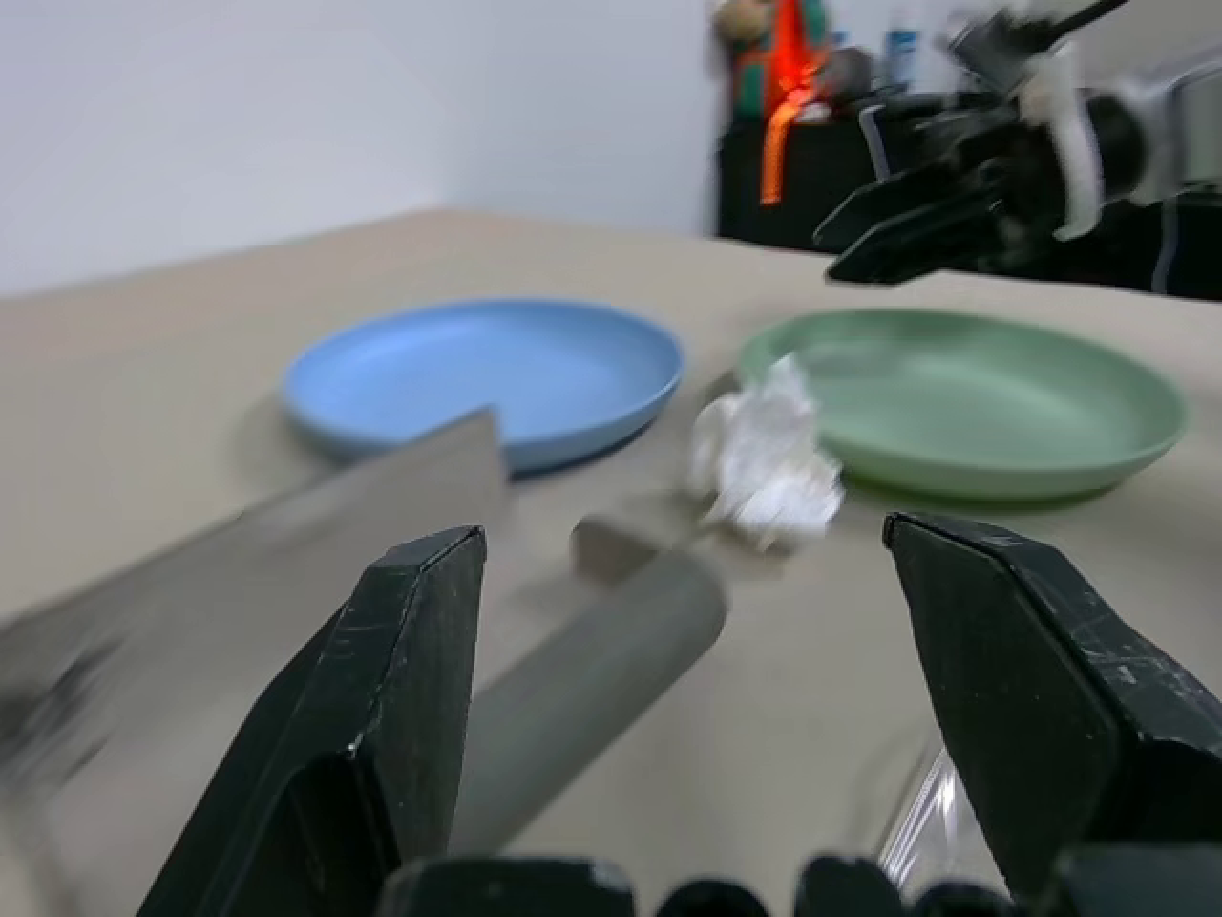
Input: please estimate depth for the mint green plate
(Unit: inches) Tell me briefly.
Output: 14.8 inches or so.
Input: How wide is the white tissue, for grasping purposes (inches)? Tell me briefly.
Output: Close to 1.8 inches.
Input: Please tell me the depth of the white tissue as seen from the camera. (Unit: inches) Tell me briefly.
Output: 11.1 inches, roughly.
